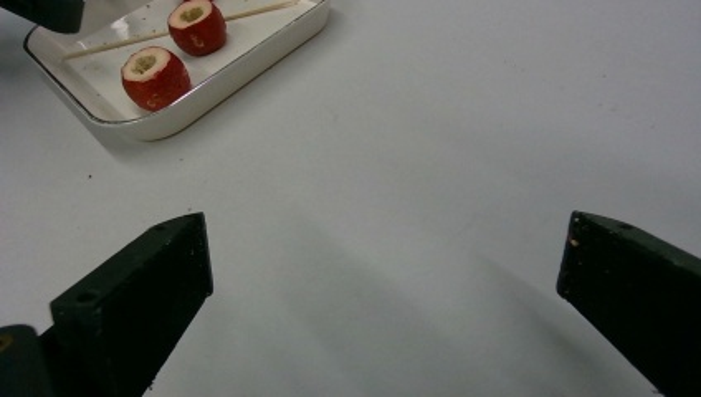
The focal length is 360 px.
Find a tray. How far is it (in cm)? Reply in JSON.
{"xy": [250, 62], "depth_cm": 17.6}
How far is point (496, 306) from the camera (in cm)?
11.0
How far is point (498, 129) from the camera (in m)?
0.150
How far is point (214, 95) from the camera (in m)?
0.172
